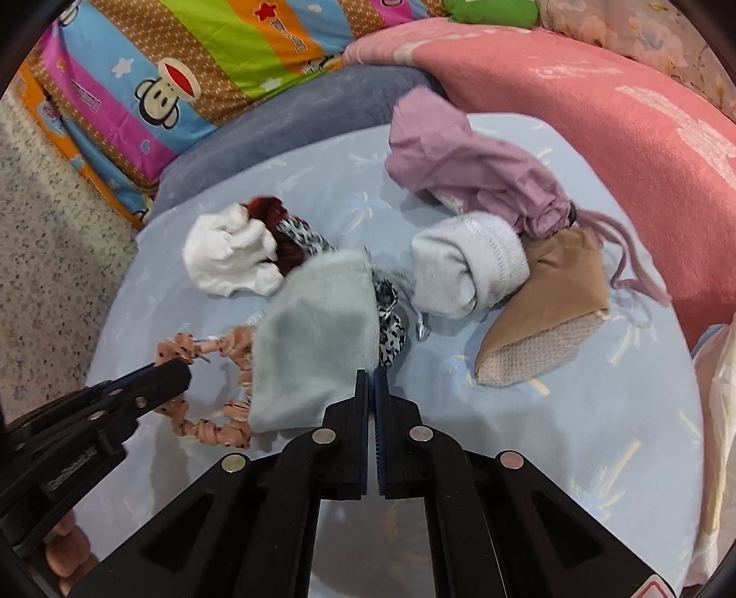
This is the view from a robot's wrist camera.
grey pouch position in the image = x=318, y=342
the point at x=332, y=196 behind the point at x=302, y=373 (depth) = 11.4 cm.
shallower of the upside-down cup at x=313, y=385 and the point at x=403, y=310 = Upside-down cup not visible.
